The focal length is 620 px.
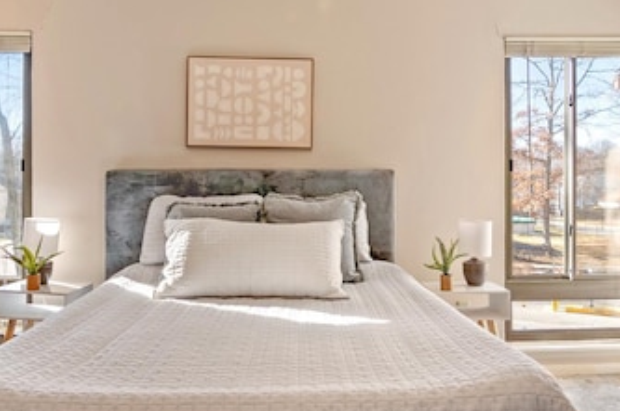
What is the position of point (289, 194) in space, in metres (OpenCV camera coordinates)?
(-0.12, -0.07, 3.61)

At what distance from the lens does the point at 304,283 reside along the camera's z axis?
2617 mm

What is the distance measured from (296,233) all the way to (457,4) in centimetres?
198

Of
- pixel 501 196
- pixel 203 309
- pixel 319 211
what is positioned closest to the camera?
pixel 203 309

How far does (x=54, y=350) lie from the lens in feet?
5.60

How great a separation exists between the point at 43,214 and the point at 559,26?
3.38 metres

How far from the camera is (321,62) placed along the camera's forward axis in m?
3.79

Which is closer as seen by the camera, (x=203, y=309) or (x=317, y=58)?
(x=203, y=309)

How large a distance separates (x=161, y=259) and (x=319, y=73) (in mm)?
1483

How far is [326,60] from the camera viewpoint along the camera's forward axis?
379 cm

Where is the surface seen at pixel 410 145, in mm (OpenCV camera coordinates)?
(620, -368, 3832)

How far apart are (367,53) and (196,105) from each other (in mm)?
1099

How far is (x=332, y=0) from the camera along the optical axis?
379 cm

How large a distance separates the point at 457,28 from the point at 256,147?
1.45 m

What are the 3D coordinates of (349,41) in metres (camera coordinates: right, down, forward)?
(0.24, -1.01, 3.80)

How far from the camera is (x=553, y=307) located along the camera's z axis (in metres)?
4.01

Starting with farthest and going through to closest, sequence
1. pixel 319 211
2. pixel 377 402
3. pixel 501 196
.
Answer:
1. pixel 501 196
2. pixel 319 211
3. pixel 377 402

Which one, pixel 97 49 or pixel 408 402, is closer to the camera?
pixel 408 402

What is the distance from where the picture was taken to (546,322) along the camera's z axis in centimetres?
400

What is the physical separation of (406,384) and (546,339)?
2857mm

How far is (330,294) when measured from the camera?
2612 millimetres

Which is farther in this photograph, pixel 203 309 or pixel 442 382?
pixel 203 309

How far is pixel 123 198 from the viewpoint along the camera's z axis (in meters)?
3.58
